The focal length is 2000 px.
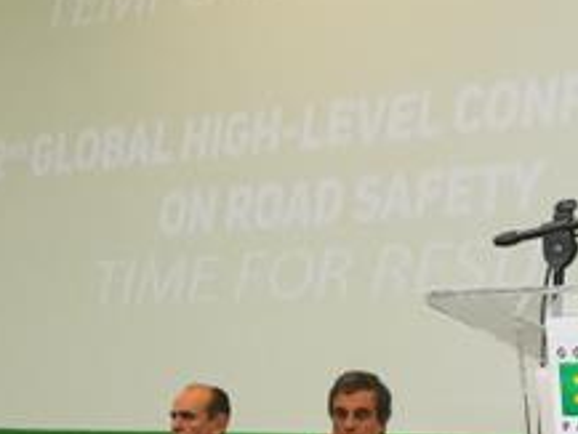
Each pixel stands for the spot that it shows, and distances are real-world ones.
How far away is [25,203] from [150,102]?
0.72 metres

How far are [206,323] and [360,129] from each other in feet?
2.99

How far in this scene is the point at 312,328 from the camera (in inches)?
255

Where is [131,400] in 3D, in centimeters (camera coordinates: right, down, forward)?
(-55, 65, 705)

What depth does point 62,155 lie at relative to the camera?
745 centimetres

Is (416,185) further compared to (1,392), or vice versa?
(1,392)

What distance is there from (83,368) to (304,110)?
134cm

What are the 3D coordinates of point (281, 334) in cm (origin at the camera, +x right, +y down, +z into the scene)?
(-3, 39, 659)

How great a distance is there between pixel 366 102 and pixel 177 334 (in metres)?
1.11

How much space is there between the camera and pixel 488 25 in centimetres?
616

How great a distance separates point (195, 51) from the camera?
706cm

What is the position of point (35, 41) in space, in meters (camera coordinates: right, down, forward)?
(-0.96, -0.67, 7.62)

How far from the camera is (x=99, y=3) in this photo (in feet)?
24.4

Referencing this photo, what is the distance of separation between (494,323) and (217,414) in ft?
12.0

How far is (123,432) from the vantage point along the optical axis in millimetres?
7059

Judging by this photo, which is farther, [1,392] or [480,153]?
[1,392]

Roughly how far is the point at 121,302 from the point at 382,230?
48.9 inches

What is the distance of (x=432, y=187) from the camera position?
624cm

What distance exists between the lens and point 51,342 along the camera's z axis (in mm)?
7375

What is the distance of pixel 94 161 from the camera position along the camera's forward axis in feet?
24.1
